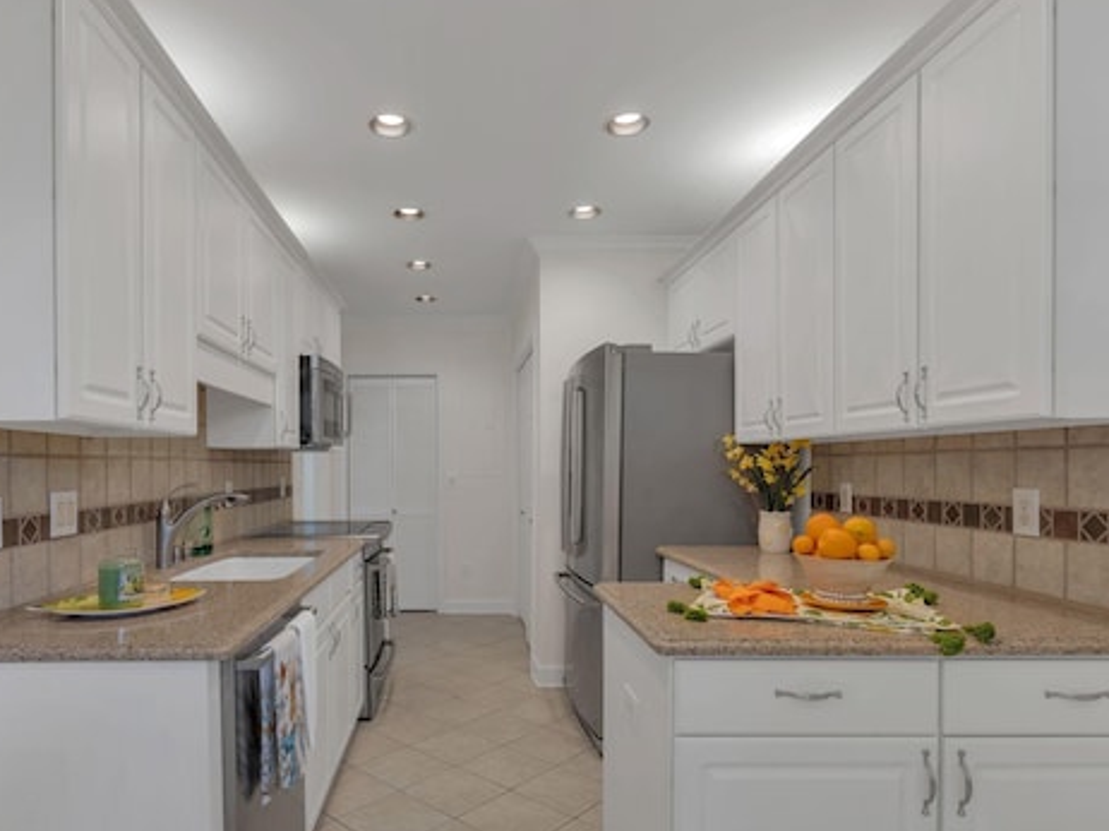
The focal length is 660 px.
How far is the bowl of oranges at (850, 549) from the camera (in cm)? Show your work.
Edge pixels: (791, 551), (896, 551)
Physical size ≈ 25.6 cm
Apparent size = 896 - 791 = 105 px
Distance from the camera = focal length * physical size / apparent size = 660 * 25.6 / 105 = 160.9 cm
